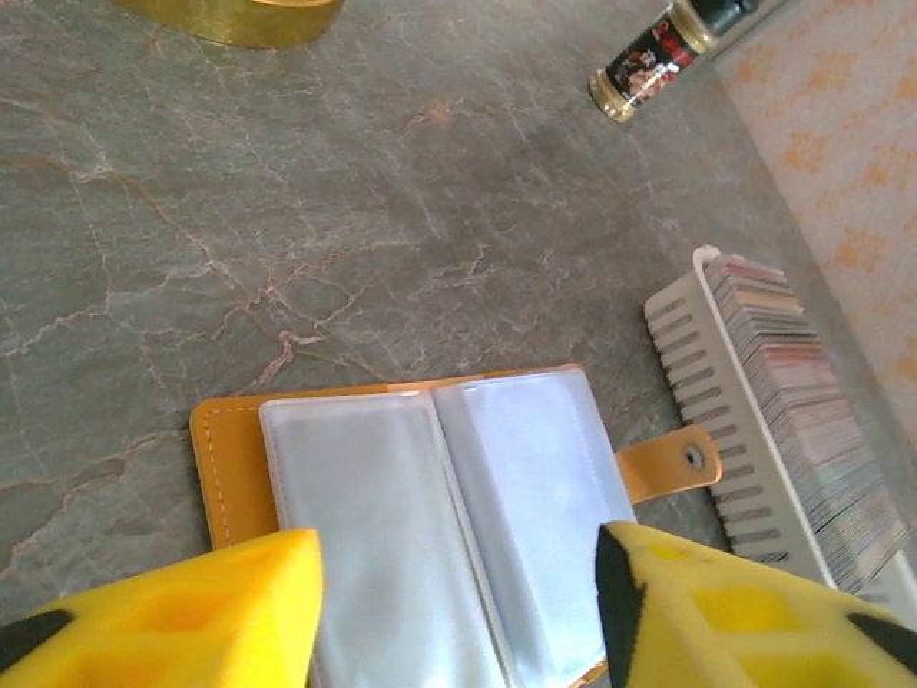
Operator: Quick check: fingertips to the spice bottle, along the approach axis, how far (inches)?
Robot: About 13.0 in
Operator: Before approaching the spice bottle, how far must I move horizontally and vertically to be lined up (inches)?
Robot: Right 5.6 in; up 3.9 in
